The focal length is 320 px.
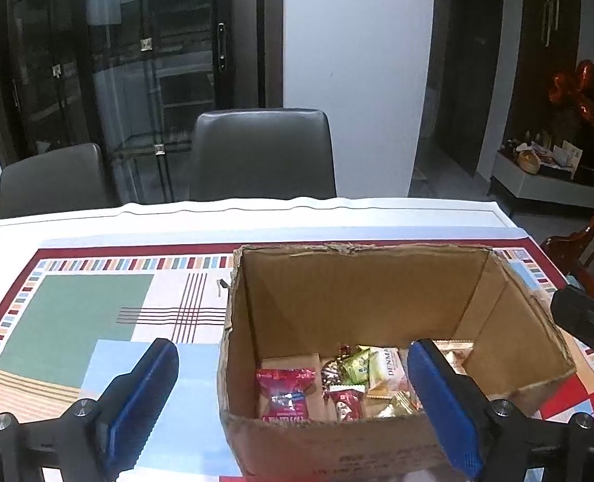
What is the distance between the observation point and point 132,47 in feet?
3.606

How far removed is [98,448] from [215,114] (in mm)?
871

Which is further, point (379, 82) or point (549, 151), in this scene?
point (549, 151)

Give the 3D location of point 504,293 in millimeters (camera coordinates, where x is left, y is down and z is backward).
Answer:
(-184, 45, -241)

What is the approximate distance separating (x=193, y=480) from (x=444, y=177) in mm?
2777

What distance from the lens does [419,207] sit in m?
0.618

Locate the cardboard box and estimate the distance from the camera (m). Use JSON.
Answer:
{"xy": [380, 296], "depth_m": 0.285}

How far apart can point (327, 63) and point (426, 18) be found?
1.530ft

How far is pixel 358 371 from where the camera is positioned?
0.974 feet

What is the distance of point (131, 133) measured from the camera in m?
1.350

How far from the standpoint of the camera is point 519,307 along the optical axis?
22.0 centimetres

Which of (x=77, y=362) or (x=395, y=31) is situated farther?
(x=395, y=31)

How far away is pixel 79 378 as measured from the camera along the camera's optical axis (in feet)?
0.953

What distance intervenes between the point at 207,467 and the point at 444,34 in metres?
3.760

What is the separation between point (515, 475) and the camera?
0.044 m

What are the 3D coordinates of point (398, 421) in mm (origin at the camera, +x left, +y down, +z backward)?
(-51, 89, -137)

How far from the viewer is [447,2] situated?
7.863ft

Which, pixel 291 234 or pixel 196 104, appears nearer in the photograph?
pixel 291 234
